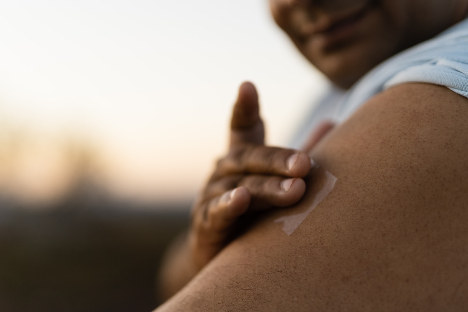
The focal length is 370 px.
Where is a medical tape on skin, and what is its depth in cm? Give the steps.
Location: (318, 199)
Endpoints: (284, 230), (334, 176)
Size in pixels = sqrt((334 - 284)^2 + (230 - 176)^2) = 74 px
Real size ≈ 4.6 cm
Depth = focal length * real size / size in pixels = 370 * 4.6 / 74 = 23.0 cm
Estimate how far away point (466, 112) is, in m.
0.21
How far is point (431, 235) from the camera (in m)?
0.20
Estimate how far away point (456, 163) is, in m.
0.20
